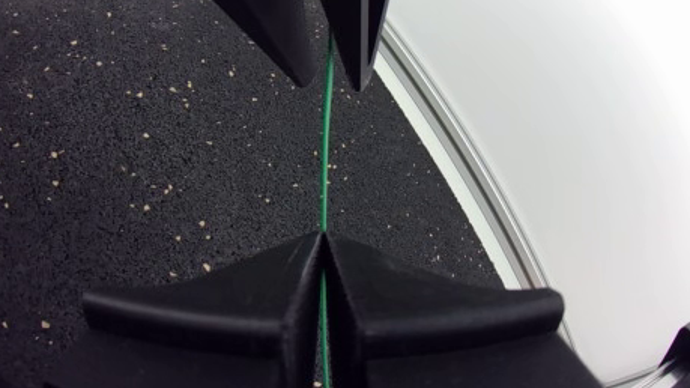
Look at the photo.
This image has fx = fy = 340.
Input: Camera distance of pixel (435, 154)? No need to be exact.
Output: 21 inches.
Input: Farther one, pixel (519, 259) or pixel (212, 47)?
Output: Pixel (519, 259).
Input: Could you estimate how far pixel (564, 124) is from the camera? No need to be exact.
Output: 18 inches.
Input: Can you tell if pixel (594, 101) is closer to the camera than pixel (115, 181)? Return a boolean.
Output: False
Input: Estimate depth: pixel (44, 196). No need to be exact.
Output: 6 inches.
